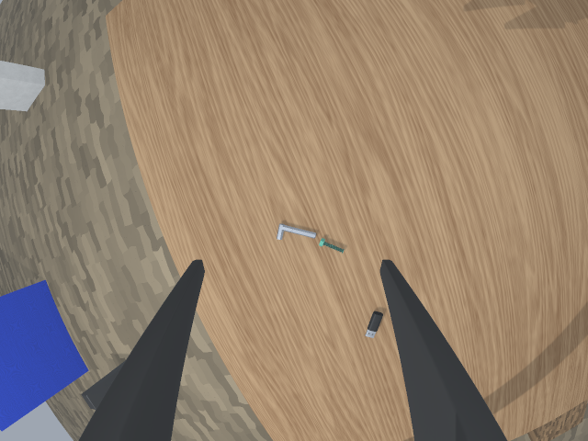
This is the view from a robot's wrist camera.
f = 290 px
What distance is the plug located at column 374, row 323 from the camera at? Answer in a sentence.
=> From where the picture was taken, the plug located at column 374, row 323 is about 35 cm away.
What is the lateral distance, with direction, from the gripper tips to the bolt located at column 330, row 245? Answer in a sentence.
=> The arm's lateral step to align the jaws with the bolt located at column 330, row 245 is 5 cm right.
Tell me how far into the scene the bolt located at column 330, row 245 sits, measured from the camera. Answer in a sentence.
=> In camera coordinates, the bolt located at column 330, row 245 has a depth of 35 cm.
